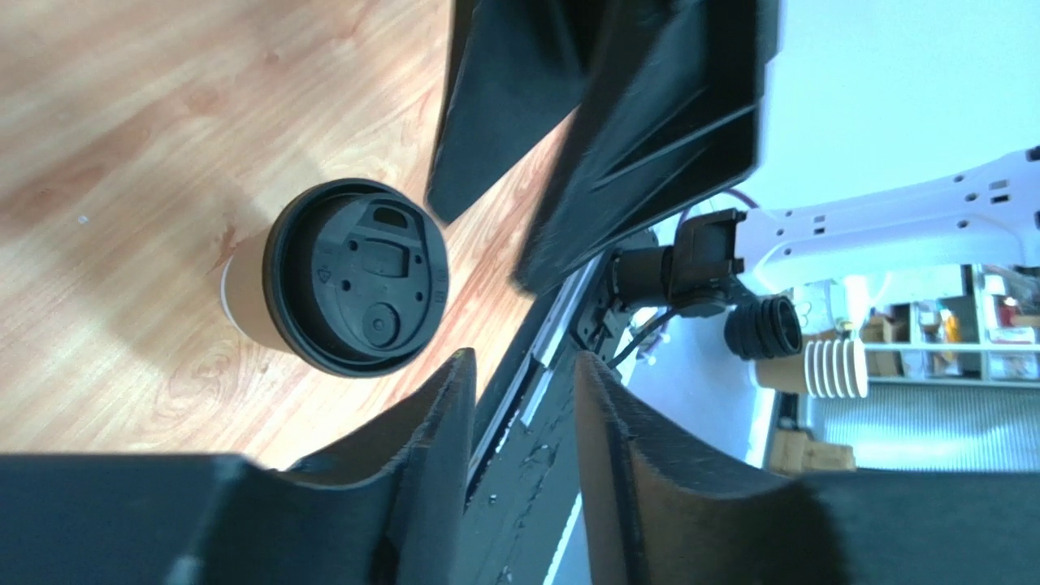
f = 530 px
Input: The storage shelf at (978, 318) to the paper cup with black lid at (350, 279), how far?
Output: 475.7 centimeters
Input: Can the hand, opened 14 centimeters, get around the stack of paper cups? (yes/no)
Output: yes
